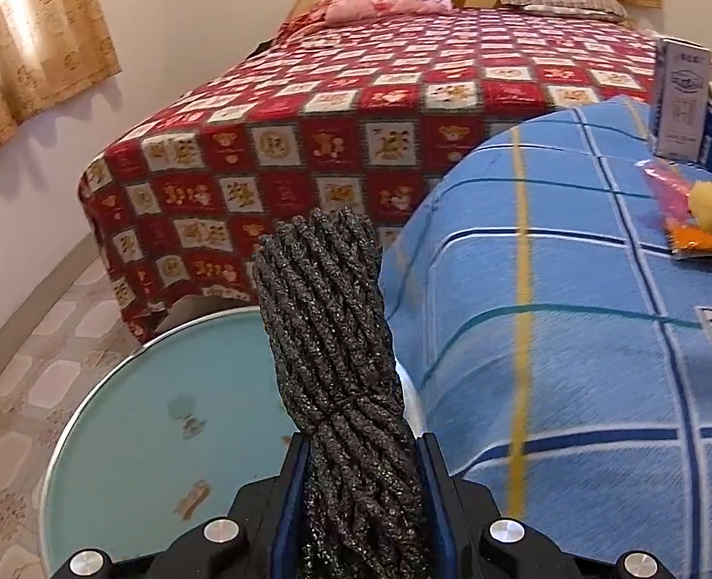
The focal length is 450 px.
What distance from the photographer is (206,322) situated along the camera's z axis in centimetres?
28.5

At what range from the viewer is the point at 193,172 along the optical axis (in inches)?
32.14

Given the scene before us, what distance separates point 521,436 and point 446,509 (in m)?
0.11

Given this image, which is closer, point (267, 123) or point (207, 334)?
point (207, 334)

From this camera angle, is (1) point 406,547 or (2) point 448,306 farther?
(2) point 448,306

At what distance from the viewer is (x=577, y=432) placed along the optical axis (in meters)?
0.16

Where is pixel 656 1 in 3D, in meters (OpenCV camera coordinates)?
(1.648, -1.681, 1.720)

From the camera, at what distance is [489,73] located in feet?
2.24

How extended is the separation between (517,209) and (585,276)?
3.31 inches

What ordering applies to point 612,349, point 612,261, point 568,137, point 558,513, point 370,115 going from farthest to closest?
point 370,115 > point 568,137 > point 612,261 > point 612,349 > point 558,513

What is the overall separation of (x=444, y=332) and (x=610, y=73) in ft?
2.29

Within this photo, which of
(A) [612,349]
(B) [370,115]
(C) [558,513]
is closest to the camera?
(C) [558,513]

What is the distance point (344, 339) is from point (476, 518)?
0.06 metres

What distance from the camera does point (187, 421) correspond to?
0.31 meters

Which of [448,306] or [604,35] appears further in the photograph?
[604,35]

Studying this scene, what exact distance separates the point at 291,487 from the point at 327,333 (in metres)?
0.05

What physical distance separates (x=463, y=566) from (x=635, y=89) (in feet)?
2.56

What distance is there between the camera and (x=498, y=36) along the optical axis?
113.5cm

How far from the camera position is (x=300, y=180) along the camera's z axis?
0.78 meters

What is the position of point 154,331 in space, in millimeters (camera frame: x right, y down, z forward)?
(-607, 116, 1260)

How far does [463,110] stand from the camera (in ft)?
2.07

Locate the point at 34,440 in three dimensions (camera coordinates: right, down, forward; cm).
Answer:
(-91.9, 40.0, 98.9)

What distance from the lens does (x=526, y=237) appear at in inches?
10.81
